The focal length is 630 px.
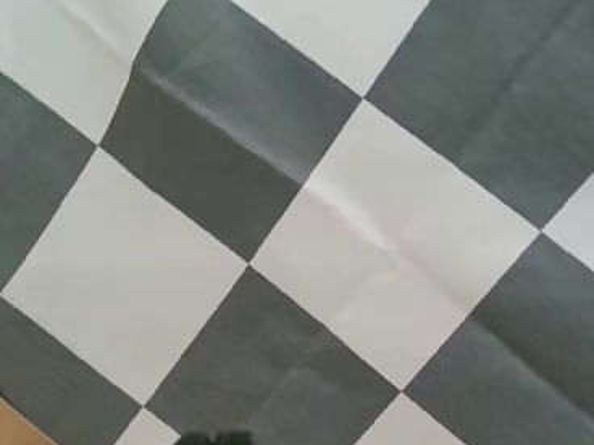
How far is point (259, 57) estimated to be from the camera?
1.502 feet

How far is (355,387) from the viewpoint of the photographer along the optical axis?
47.2 cm

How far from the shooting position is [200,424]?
507 millimetres

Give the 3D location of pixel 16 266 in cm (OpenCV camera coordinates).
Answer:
(-23.7, 3.8, 52.2)

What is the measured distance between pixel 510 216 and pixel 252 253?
0.191 m

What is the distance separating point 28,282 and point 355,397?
0.950ft

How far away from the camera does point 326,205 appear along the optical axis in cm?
46.5

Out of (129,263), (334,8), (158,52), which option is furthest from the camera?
(129,263)

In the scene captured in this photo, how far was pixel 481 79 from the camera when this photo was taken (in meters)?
0.423

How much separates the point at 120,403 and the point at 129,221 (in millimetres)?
155

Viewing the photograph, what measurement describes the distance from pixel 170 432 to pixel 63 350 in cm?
11.5

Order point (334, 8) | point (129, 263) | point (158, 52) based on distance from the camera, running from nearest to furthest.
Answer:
point (334, 8) → point (158, 52) → point (129, 263)

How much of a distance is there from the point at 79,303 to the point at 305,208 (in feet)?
0.688

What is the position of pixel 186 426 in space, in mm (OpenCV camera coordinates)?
(-93, 171, 509)

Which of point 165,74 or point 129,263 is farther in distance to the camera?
point 129,263

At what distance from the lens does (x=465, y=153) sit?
0.432m

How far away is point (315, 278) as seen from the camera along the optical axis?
1.563 feet

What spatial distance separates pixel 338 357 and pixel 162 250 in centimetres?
16.4

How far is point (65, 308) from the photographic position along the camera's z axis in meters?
0.519

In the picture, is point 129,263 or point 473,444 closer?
point 473,444

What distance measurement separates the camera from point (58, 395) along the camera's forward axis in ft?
1.712

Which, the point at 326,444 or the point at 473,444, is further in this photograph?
the point at 326,444

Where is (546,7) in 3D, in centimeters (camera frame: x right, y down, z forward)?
(15.6, -13.4, 40.8)
